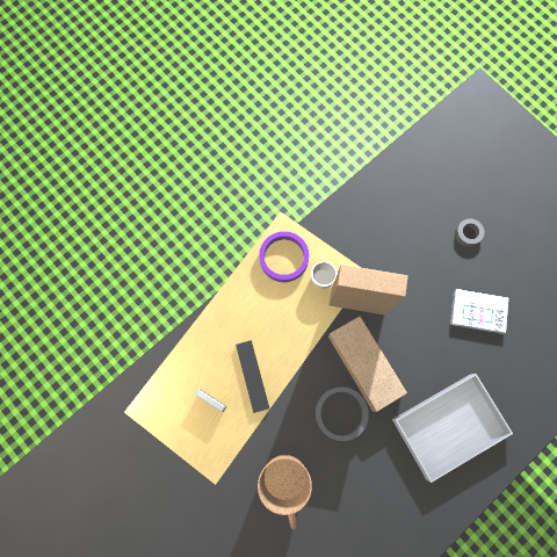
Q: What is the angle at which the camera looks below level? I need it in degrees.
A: 77
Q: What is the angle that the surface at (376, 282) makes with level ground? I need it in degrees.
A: 0
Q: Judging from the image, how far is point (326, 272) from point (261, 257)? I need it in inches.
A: 5
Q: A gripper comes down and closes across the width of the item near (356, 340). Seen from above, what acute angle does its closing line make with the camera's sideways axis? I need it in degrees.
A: 26
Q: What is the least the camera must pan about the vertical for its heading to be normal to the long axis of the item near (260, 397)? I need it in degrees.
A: 74
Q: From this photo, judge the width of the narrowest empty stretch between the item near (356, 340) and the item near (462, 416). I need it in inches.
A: 1
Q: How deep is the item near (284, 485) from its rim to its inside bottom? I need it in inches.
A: 3
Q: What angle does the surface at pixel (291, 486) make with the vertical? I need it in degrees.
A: 90
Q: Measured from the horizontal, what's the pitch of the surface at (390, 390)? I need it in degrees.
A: 0
